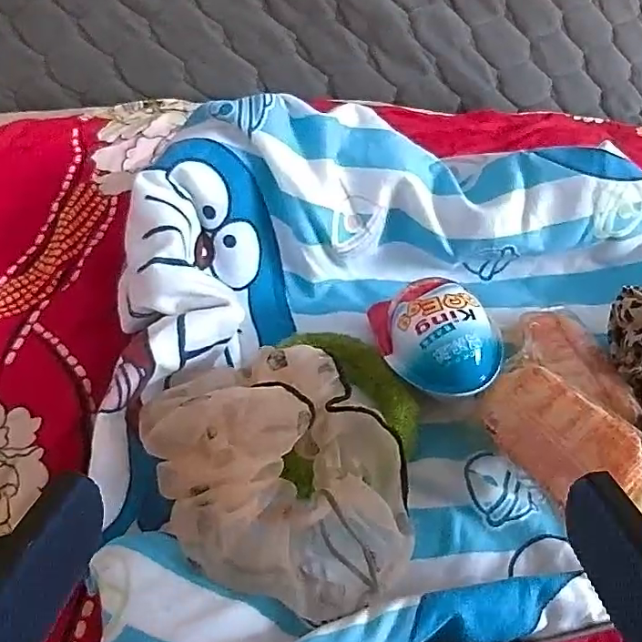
Imagine someone sliding the blue-striped cartoon cloth near column 280, row 219 over to the toy egg near column 446, row 350. Right or left, in the image?
=> right
The toy egg near column 446, row 350 won't move. To reach it, does the blue-striped cartoon cloth near column 280, row 219 go up or down in the image?
=> down
For grasp planning: is the width of the toy egg near column 446, row 350 more than 10 centimeters?
=> nope
